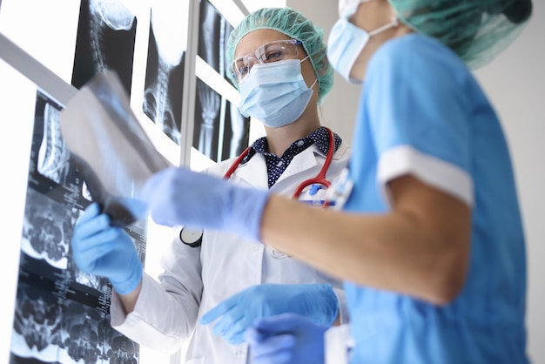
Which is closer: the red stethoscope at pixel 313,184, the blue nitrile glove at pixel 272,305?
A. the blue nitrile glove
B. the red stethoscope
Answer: A
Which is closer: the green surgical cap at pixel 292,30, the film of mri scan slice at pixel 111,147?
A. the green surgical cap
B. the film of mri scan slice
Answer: B
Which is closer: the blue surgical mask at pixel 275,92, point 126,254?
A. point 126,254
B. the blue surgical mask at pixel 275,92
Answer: A
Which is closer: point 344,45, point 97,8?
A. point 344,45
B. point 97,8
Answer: A
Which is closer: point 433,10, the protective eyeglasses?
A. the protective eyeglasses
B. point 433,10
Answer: B
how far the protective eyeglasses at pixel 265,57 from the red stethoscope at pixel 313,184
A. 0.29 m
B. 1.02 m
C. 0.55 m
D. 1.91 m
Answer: A
